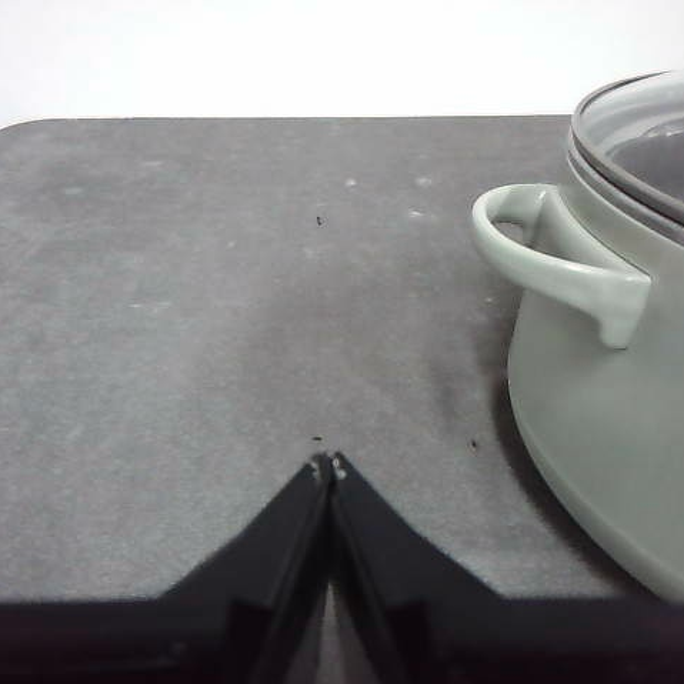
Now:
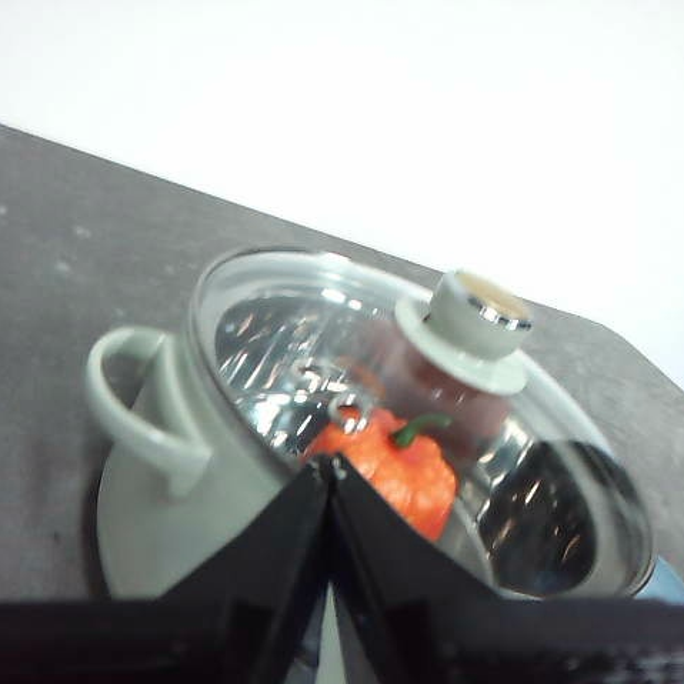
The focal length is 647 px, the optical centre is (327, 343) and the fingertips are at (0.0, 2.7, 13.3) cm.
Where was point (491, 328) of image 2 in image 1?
out of view
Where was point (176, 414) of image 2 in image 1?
[589, 250]
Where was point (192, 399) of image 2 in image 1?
[604, 228]
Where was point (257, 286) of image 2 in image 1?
[653, 122]
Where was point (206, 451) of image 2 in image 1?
[642, 278]
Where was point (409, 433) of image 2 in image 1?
out of view
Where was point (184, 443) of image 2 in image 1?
[610, 271]
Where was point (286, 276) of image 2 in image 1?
out of view
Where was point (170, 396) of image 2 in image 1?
[575, 235]
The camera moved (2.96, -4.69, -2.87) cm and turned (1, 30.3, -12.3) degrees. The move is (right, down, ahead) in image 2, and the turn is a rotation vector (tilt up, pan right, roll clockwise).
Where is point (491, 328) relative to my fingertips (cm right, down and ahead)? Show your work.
Same point in image 1: out of view, so can't triangulate
Estimated depth: about 27.5 cm
Right of the camera = (x - centre x) * depth / focal length = (491 - 327) * 27.5 / 647 = 7.0 cm
Down from the camera = (y - centre y) * depth / focal length = (328 - 343) * 27.5 / 647 = -0.6 cm
From the fingertips = (right, down, depth) - fingertips = (7.0, -0.6, 27.5) - (0.0, 2.7, 13.3) = (7.0, -3.3, 14.2) cm
Is that point where the fingertips would close? no
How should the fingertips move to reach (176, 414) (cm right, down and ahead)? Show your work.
Same point in image 1: (589, 250)
Lens distortion: small
Without the rotation = (589, 250) rotated by (-1, -30.3, 12.3) degrees = (247, 286)
Disparity in y = 286 - 414 = -128 px
Pixels from centre = 286 - 343 = -57 px
Depth = (focal length * move down - pixels from centre * move ahead) / disparity = (647 * (-4.69) - (-57) * (-2.87)) / (-128) = (-3034.43 - 163.59) / (-128) = -3198.02 / (-128) = 25.0 cm
Right of the camera = (x - centre x) * depth / focal length = (176 - 327) * 25.0 / 647 = -5.8 cm
Down from the camera = (y - centre y) * depth / focal length = (414 - 343) * 25.0 / 647 = 2.7 cm
From the fingertips = (right, down, depth) - fingertips = (-5.8, 2.7, 25.0) - (0.0, 2.7, 13.3) = (-5.8, 0.0, 11.7) cm
Is that point where the fingertips would close? no
